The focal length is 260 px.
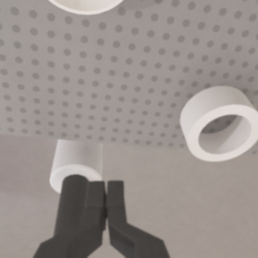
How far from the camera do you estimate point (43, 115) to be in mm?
387

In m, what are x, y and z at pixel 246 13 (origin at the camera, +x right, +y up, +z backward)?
(0.140, 0.138, -0.312)

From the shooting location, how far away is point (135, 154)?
1.55m

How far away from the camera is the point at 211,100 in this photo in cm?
35.5

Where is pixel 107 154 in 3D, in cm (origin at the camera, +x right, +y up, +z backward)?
(-12.8, -14.9, -153.0)

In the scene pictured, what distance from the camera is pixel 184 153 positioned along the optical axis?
5.154 feet

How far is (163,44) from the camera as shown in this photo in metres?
0.33

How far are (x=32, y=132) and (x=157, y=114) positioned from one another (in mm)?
195

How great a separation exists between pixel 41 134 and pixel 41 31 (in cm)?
16.2

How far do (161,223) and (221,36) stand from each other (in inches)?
76.32

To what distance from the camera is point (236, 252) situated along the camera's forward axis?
2.49 m

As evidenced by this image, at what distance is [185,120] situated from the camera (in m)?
0.38

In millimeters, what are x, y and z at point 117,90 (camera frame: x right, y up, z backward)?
(-17, 54, -368)

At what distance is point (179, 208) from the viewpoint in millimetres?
1942

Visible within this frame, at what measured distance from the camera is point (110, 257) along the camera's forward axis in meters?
2.38
